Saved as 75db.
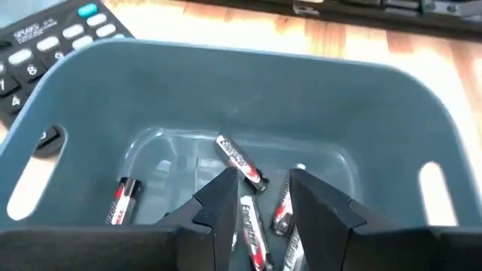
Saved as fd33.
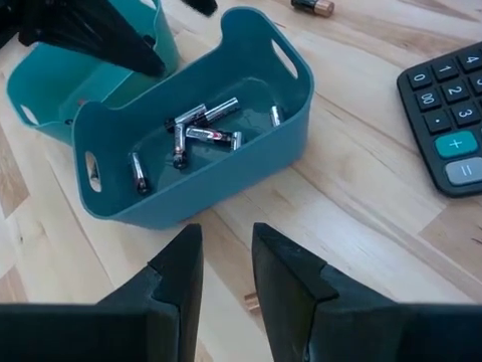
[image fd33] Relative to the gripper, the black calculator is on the right.
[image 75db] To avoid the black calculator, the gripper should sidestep right.
